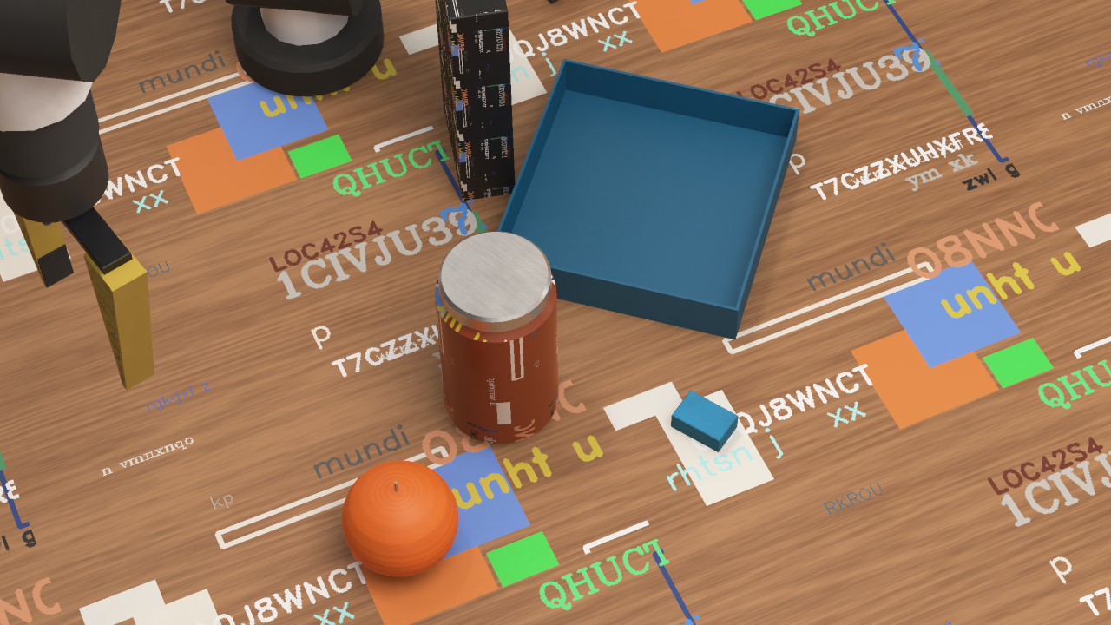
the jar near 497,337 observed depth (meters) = 1.52
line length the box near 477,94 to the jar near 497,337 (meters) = 0.22
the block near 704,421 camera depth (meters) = 1.61
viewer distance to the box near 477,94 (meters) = 1.65
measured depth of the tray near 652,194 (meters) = 1.74
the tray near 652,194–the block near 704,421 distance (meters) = 0.21
